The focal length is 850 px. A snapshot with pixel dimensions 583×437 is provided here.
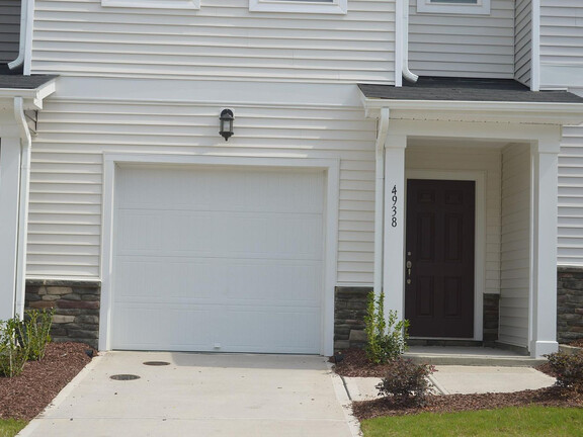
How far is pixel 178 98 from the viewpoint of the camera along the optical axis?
1062 cm

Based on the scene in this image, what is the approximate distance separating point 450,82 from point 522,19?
1.35 metres

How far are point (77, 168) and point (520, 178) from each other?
5.64 metres

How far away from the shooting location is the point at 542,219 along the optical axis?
10180mm

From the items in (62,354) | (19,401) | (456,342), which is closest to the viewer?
(19,401)

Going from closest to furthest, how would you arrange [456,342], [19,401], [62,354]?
1. [19,401]
2. [62,354]
3. [456,342]

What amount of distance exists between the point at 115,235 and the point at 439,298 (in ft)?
15.0

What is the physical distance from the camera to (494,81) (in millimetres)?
11740

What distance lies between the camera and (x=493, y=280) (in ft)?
38.8

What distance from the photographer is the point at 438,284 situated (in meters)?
12.0

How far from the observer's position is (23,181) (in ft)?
33.2

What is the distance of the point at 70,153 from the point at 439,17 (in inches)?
214

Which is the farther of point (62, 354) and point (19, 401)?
point (62, 354)

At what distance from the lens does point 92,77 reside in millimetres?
10633

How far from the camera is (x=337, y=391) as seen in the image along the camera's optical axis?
28.1 feet

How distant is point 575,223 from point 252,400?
517 cm

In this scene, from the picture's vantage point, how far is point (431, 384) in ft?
27.4

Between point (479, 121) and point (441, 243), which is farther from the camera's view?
point (441, 243)

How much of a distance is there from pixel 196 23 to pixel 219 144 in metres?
1.55

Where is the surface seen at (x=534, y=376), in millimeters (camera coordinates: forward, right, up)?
(9301, 2638, -1717)

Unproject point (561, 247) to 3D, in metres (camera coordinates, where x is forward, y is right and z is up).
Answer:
(10.90, 3.43, -0.37)

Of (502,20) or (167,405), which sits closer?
(167,405)

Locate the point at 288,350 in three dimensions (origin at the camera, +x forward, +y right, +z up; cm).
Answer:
(1077, -3, -166)
